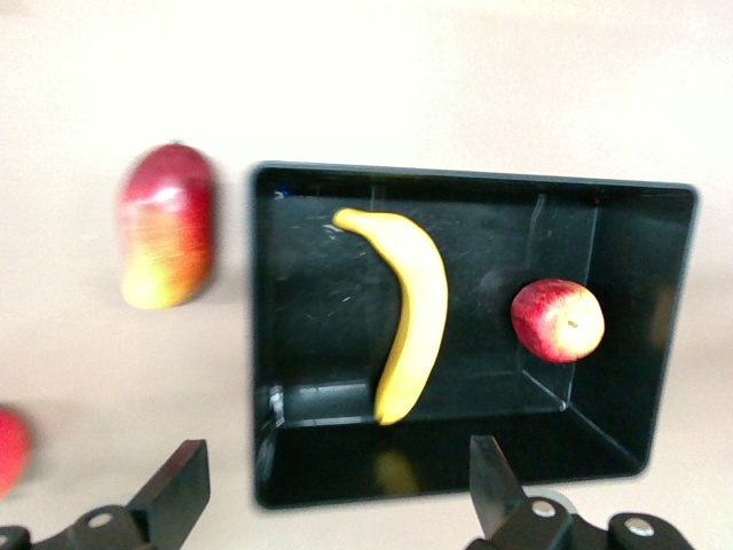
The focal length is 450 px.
(1) Compute the depth of point 16,319 in camera coordinates. No need to be exact.
Solution: 34 cm
(2) Estimate how far from the lens point 290,166 is. No need to be exact.
Solution: 26 cm
(3) Checking: how far is point 491,196 from my camera right now? No need to be exact.
Solution: 39 cm
